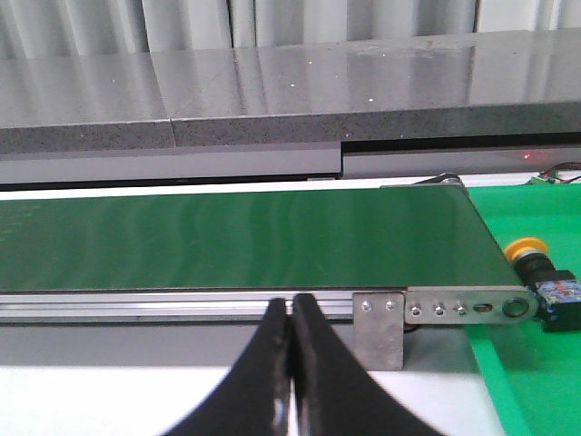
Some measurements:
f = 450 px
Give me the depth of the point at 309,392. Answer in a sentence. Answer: The distance between the lens and the point at 309,392 is 7.5 cm.
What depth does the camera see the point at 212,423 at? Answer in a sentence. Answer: The camera sees the point at 212,423 at a depth of 6.4 cm.
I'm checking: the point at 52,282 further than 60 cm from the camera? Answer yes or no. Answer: No
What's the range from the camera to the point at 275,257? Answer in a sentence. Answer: The z-distance from the camera to the point at 275,257 is 33.2 cm.
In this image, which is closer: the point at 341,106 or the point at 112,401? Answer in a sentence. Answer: Between the point at 341,106 and the point at 112,401, the lens is nearest to the point at 112,401.
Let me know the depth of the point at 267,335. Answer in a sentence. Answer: In this image, the depth of the point at 267,335 is roughly 9.1 cm.
